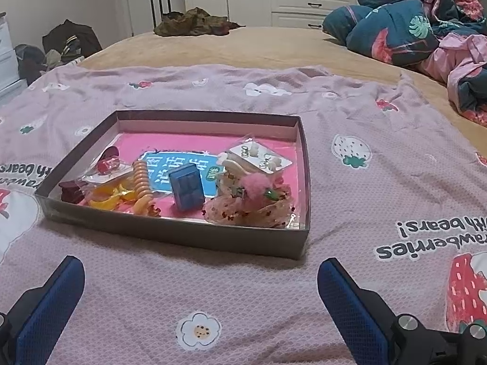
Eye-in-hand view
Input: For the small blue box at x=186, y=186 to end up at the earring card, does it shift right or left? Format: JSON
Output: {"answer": "right"}
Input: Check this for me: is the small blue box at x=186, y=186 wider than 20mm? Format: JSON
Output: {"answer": true}
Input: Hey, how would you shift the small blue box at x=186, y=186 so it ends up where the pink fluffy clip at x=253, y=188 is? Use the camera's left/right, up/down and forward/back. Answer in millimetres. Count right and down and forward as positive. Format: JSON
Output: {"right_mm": 63, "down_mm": 1, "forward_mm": -48}
